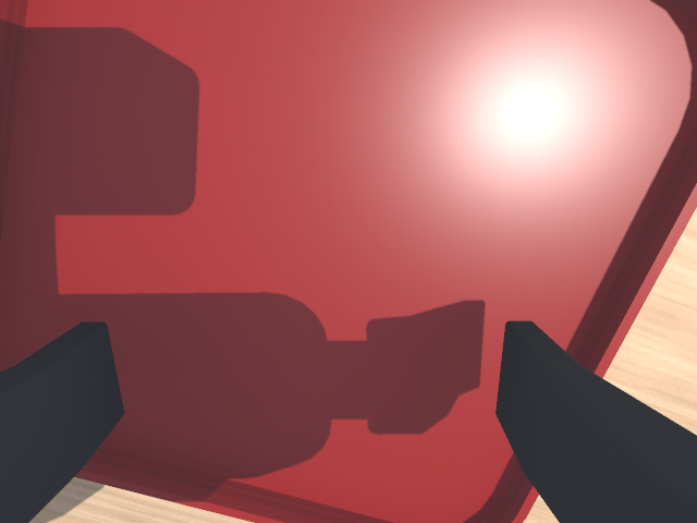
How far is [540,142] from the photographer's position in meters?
0.09

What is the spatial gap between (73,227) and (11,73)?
0.03 meters

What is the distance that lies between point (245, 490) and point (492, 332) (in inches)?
2.81

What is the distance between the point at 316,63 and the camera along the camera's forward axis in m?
0.09

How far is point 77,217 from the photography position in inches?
3.70

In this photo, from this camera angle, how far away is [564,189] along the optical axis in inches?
3.65

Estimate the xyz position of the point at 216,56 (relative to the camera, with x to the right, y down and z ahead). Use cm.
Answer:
(-2.5, -3.9, 8.5)

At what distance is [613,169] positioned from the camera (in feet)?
0.30

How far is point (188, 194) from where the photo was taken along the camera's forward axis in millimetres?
93

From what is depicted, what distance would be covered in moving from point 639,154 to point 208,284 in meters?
0.09

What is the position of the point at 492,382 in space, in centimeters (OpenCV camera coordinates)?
(3.4, 2.8, 10.5)

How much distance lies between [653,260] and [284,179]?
7.5 centimetres

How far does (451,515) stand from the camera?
11.6 cm

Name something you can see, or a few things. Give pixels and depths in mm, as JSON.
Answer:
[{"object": "tray", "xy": [335, 229], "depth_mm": 95}]

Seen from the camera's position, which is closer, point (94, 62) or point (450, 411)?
point (94, 62)

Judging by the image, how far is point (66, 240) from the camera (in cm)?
9.5
